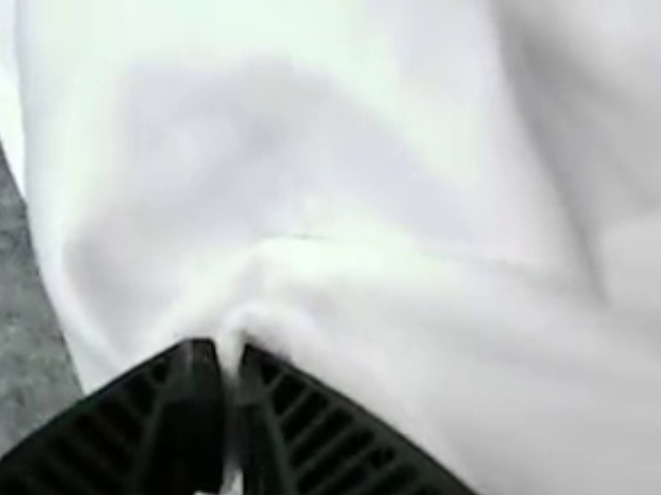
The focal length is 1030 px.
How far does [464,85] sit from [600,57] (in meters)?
0.019

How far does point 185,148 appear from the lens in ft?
0.416

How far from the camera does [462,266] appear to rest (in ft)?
0.409

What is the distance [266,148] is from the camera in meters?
0.127

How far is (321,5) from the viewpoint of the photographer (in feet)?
0.400

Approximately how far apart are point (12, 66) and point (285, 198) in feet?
0.136

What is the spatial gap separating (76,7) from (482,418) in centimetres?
7.1

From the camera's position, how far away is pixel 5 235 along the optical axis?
140 millimetres

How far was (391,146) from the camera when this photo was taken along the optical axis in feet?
0.404

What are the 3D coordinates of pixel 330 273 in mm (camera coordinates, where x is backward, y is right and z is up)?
(-127, 0, -3)

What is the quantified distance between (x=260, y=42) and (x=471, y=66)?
0.025 metres

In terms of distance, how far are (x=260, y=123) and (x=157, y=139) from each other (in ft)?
0.042

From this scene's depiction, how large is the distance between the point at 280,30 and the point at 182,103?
1.5 cm

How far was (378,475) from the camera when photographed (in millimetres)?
102

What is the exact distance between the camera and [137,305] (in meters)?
0.131

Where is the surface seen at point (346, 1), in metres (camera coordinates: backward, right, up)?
(-0.122, 0.002, 0.029)

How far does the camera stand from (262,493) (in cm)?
11.5

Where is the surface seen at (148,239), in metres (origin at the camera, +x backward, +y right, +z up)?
(-0.129, -0.023, 0.001)
